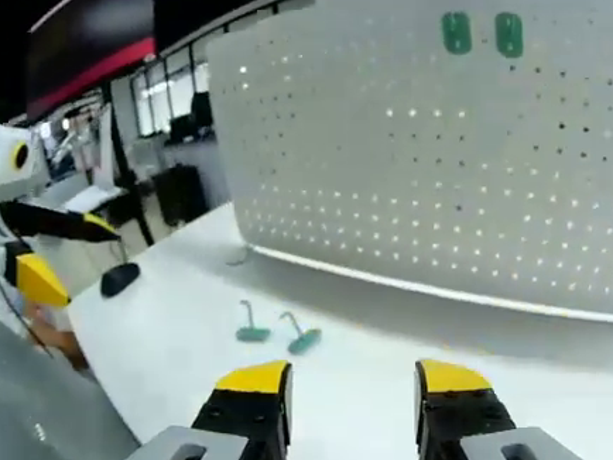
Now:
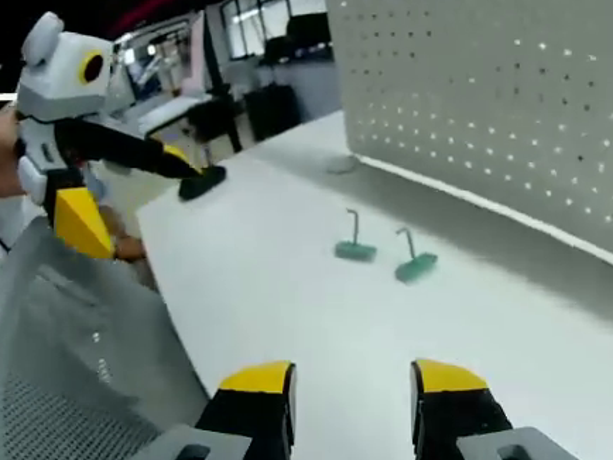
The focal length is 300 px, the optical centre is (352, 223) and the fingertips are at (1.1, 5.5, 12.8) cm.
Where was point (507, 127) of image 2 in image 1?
[388, 193]
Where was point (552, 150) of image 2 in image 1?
[433, 206]
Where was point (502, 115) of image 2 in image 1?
[381, 182]
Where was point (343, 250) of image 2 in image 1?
[243, 334]
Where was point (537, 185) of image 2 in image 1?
[423, 240]
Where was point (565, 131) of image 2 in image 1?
[442, 188]
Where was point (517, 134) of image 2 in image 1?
[398, 198]
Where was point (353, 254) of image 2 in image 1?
[251, 337]
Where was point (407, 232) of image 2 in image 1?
[291, 315]
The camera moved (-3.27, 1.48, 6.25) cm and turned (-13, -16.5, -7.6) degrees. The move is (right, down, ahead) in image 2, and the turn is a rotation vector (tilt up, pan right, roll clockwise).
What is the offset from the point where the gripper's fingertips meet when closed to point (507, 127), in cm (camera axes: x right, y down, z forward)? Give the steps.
Match in image 1: (388, 193)
Lens distortion: too large to triangulate
Estimated depth ≈ 27.8 cm
Right of the camera ≈ 16.5 cm
Down from the camera ≈ -10.2 cm
From the fingertips = (right, down, depth) - fingertips = (16.5, -10.2, 27.8) - (1.1, 5.5, 12.8) = (15.4, -15.7, 15.0) cm
Is that point where the fingertips would close? no
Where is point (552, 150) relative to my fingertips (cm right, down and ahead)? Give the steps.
Match in image 1: (433, 206)
Lens distortion: too large to triangulate
Estimated depth ≈ 25.0 cm
Right of the camera ≈ 20.4 cm
Down from the camera ≈ -7.5 cm
From the fingertips = (right, down, depth) - fingertips = (20.4, -7.5, 25.0) - (1.1, 5.5, 12.8) = (19.3, -13.0, 12.2) cm
Is that point where the fingertips would close? no
